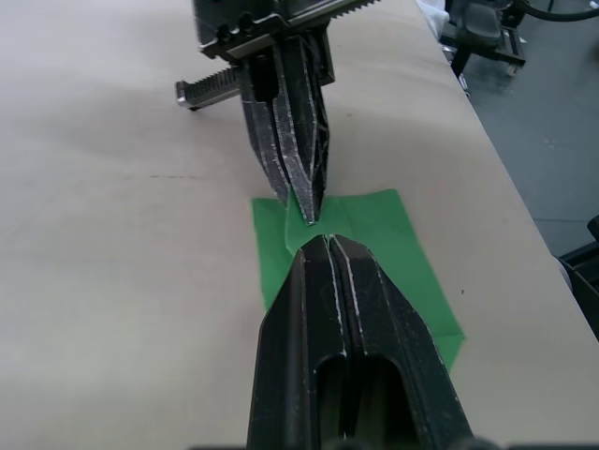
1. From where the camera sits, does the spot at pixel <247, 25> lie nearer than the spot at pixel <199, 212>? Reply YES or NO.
YES.
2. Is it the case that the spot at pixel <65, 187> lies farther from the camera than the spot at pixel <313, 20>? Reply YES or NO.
YES.
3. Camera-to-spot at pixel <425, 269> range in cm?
About 15.6 cm.
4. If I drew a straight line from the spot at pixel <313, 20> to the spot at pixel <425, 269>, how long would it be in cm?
About 10.9 cm.
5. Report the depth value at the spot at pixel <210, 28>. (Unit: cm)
About 14.2 cm.
